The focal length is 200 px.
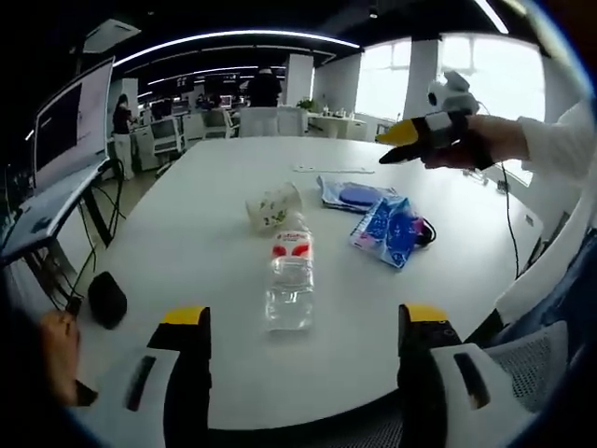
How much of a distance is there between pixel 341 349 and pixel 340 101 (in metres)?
5.573

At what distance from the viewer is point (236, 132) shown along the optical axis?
2.628 meters

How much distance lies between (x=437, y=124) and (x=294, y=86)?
5.704 metres

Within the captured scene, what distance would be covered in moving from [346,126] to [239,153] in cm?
309.8

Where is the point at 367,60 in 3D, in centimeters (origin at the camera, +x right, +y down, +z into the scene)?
(143.5, -366.8, 315.2)

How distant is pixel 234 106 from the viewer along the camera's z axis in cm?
289.3

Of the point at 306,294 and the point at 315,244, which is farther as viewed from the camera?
the point at 315,244

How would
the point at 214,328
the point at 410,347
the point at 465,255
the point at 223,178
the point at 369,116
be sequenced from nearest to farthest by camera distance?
the point at 410,347 → the point at 214,328 → the point at 465,255 → the point at 223,178 → the point at 369,116

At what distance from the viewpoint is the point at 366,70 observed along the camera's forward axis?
10.884 feet

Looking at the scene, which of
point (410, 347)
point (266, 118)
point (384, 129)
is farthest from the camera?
point (384, 129)

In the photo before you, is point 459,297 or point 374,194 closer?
point 459,297

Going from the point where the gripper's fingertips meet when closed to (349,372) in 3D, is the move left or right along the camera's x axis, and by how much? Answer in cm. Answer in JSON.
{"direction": "right", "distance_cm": 4.8}

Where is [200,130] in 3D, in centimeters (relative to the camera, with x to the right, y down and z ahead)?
(-177.6, -156.2, 273.6)

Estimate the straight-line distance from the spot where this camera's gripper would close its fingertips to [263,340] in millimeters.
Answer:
103

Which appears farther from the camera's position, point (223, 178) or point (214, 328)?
point (223, 178)

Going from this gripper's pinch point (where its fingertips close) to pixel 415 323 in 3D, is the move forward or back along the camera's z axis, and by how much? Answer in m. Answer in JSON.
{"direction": "back", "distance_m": 0.045}

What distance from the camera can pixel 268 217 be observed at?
31.5 centimetres

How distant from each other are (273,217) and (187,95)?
11.883 ft

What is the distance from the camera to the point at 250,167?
596 millimetres

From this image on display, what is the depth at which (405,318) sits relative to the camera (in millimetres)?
87

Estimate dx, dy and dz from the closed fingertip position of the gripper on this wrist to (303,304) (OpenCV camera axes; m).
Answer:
(0.001, 0.042, 0.084)

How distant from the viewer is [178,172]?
558 millimetres

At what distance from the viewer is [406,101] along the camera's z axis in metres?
2.510

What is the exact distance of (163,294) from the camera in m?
0.202

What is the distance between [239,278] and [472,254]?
1.538 feet

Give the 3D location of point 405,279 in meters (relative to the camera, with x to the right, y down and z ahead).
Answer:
(0.154, 0.088, 0.264)

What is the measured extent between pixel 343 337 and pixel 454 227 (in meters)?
0.425
